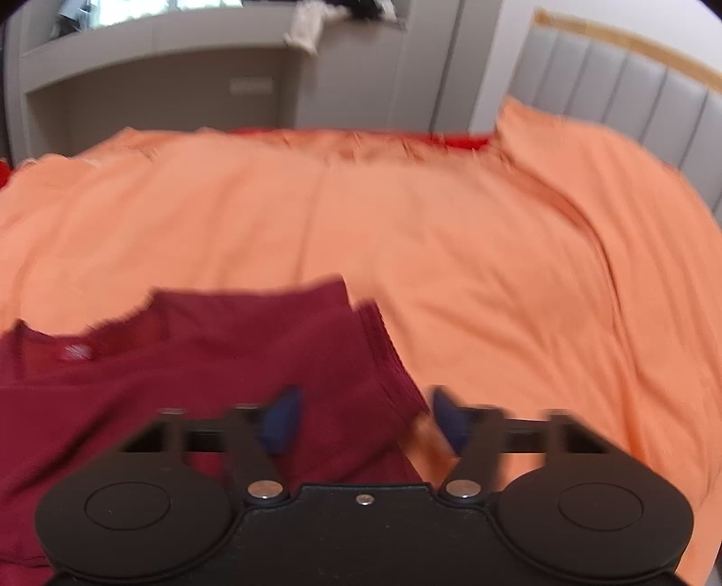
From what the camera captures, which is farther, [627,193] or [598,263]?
[627,193]

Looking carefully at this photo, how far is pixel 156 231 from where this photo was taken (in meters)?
0.292

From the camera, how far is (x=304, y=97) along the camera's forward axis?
1457 mm

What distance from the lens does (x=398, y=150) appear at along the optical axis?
1.021 metres

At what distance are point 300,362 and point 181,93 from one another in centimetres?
227.6

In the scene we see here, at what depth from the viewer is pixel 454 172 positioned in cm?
49.9

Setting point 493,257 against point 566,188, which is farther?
point 566,188

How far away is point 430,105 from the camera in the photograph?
1736mm

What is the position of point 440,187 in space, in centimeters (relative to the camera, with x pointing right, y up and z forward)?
(9.9, 17.3, 42.5)

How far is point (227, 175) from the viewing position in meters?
0.385

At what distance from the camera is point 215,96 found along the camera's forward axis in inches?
66.14

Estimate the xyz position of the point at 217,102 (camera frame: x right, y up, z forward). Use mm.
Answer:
(-952, 1376, 1716)

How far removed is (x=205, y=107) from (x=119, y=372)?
2246 millimetres

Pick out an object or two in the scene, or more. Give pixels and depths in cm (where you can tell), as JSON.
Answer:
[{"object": "grey padded headboard", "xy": [632, 90]}, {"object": "orange bedsheet", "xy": [451, 235], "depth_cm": 32.6}, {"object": "dark red garment", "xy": [190, 361], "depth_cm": 17.7}]

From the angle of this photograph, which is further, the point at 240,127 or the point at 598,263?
the point at 240,127

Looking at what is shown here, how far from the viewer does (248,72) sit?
1662 millimetres

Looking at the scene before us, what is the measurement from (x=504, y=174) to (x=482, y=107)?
67.19 inches

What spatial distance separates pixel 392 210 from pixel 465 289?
0.485 ft
